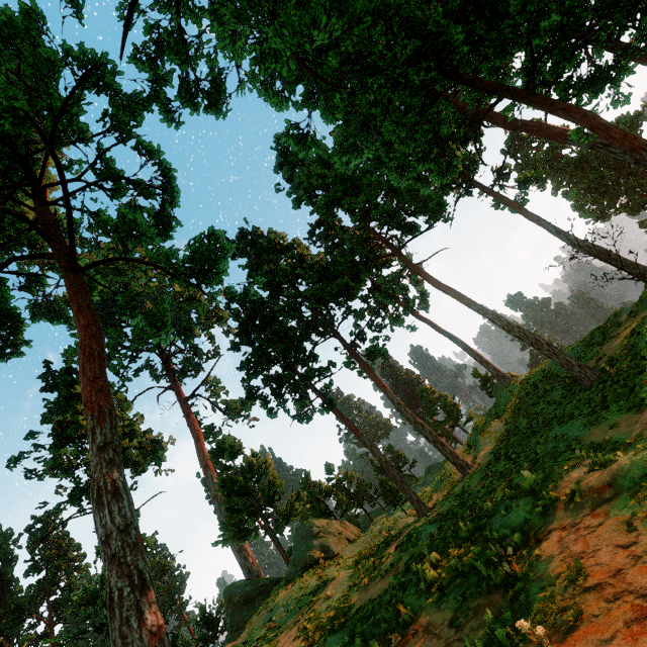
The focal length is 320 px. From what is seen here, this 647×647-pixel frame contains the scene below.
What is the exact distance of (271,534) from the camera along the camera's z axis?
27.9 meters

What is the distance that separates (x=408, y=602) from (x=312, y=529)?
17.1m

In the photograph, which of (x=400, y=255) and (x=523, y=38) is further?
(x=400, y=255)

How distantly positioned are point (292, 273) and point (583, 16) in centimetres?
2086

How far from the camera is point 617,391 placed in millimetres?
14977

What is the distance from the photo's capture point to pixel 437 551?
36.3 ft

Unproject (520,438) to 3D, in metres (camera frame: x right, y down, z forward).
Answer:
(11.87, 6.93, 19.53)

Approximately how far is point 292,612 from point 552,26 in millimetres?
27471

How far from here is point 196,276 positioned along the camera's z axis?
1172 centimetres

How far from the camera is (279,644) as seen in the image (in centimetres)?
1353

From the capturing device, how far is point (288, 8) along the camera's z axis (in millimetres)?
9133

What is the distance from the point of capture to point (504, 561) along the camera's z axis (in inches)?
335

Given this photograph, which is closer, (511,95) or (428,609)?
(428,609)

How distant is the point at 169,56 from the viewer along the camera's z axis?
11398 mm

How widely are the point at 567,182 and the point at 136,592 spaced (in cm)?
6990

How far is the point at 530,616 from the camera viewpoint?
6172 mm

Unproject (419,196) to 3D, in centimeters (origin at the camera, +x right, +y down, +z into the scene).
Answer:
(658, -874, 2230)

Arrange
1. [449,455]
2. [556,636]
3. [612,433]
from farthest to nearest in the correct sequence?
[449,455]
[612,433]
[556,636]

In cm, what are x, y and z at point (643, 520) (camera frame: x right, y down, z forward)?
(627, 385, 634)

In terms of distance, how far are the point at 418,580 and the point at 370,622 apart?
1909 mm

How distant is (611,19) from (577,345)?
67.6 ft

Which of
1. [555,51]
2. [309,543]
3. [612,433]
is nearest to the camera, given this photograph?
[555,51]

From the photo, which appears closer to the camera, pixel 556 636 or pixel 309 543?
pixel 556 636
